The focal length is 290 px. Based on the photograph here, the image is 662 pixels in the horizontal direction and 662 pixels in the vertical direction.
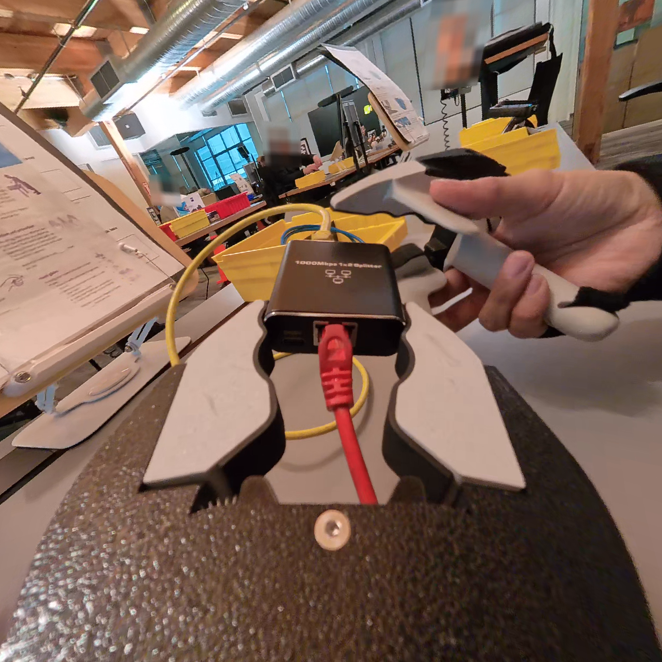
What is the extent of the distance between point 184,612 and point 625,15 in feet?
22.561

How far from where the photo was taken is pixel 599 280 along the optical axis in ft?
0.535

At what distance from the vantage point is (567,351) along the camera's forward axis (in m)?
0.235

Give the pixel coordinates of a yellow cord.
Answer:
[322,229]

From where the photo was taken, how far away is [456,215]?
0.144 m

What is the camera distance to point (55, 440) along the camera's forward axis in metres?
0.374

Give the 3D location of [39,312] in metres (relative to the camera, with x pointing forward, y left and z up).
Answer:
(0.326, 0.318, 0.021)

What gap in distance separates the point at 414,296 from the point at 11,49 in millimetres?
6541

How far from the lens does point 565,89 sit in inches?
167.66

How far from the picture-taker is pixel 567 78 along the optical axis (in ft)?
13.928

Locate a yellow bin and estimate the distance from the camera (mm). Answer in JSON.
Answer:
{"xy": [257, 267], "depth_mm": 491}

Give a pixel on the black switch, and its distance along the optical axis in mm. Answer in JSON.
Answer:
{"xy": [335, 282], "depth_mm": 121}

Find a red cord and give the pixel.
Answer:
[337, 361]

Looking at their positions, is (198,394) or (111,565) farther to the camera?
(198,394)

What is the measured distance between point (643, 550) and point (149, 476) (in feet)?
0.664

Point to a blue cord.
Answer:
(299, 230)

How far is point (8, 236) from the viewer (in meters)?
0.342

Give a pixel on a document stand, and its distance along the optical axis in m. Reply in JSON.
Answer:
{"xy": [61, 263], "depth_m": 0.363}

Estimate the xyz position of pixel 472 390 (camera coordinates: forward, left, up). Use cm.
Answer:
(8.0, -3.9, -1.6)

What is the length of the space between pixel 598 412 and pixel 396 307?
175mm

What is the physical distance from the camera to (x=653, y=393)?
0.185 metres

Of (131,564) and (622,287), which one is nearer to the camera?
(131,564)

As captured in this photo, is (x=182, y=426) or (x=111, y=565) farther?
(x=182, y=426)
